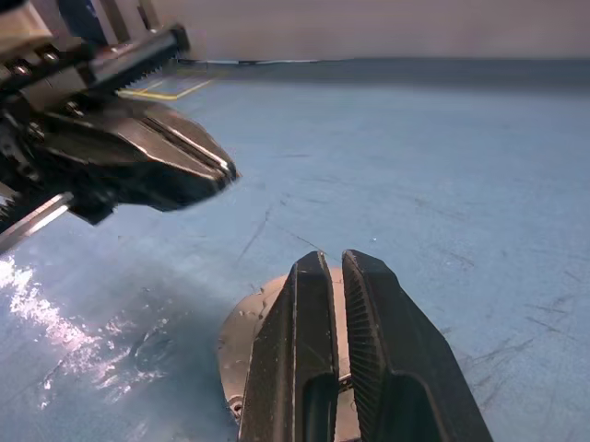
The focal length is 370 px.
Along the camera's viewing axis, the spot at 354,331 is 3.0 inches out.
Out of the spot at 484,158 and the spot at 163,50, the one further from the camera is the spot at 484,158.
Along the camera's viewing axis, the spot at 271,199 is 13.5 inches out.
